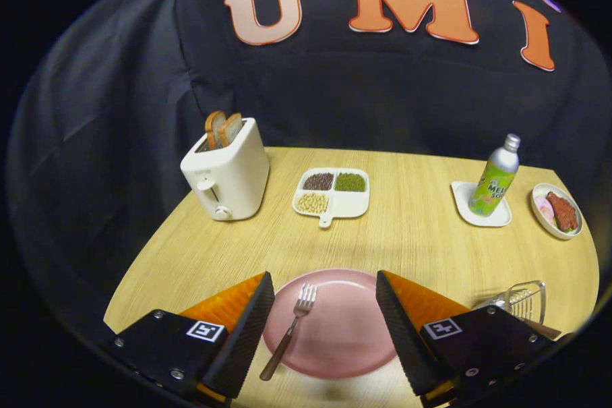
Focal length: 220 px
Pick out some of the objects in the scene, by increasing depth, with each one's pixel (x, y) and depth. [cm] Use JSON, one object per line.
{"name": "pink plate", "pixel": [345, 334], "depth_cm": 23.8}
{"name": "fork", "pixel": [307, 295], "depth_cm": 29.3}
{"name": "green bottle", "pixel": [502, 166], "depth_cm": 29.4}
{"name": "white toaster", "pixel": [229, 182], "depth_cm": 37.6}
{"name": "bread slice", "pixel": [226, 133], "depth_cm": 38.9}
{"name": "bread slice", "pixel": [216, 119], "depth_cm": 39.7}
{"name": "white divided tray", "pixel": [462, 191], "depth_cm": 44.7}
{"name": "white divided tray", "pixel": [341, 204], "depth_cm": 45.1}

